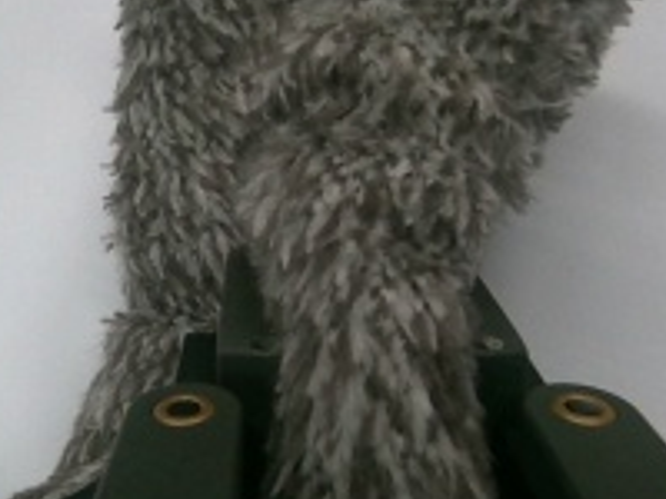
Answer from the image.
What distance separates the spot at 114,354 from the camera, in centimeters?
roughly 10.2 cm
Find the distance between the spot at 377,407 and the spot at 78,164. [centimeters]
roughly 10.2 cm
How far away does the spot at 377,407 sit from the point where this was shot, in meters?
roughly 0.070 m
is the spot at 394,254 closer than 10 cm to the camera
yep
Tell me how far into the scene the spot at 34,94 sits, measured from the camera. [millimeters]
roughly 156 mm
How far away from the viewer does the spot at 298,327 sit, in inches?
roughly 3.0 in
